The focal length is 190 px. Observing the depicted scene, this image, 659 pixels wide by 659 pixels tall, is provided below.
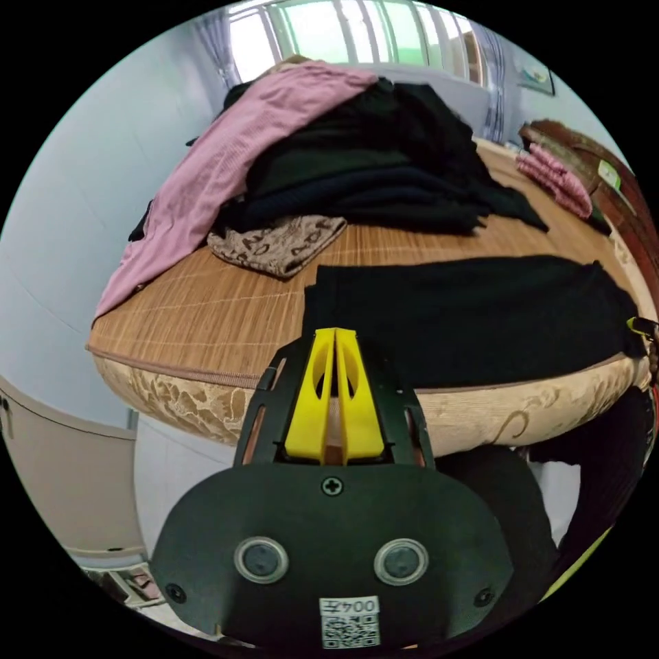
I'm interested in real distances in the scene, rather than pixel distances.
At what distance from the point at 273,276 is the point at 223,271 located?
136 millimetres

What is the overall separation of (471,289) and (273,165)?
452 mm

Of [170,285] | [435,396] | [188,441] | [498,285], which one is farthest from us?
[188,441]

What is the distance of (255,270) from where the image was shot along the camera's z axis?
344 mm

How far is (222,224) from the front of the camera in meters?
0.393

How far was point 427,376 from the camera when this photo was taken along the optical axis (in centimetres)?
20.4

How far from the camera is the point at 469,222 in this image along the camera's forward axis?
0.925ft

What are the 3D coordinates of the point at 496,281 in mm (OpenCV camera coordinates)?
(274, -90, 244)

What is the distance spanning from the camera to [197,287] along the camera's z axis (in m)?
0.353

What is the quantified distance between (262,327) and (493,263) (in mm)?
412

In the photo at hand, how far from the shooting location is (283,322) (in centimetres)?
27.4

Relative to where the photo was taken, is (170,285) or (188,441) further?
(188,441)

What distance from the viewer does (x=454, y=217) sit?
0.283 meters

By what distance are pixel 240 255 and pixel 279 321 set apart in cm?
18.2

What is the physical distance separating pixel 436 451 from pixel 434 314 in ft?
0.579

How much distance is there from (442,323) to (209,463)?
1237 mm

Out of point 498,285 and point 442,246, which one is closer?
point 498,285

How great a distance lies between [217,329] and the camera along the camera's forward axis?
28.9 centimetres

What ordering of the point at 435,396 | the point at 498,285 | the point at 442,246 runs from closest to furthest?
the point at 435,396 → the point at 498,285 → the point at 442,246

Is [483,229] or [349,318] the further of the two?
[483,229]

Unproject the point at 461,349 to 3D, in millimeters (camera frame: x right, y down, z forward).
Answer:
(162, 18, 209)

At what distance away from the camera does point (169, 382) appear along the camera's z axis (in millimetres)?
267

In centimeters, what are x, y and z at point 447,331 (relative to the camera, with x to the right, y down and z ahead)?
(14.8, -0.5, 22.2)
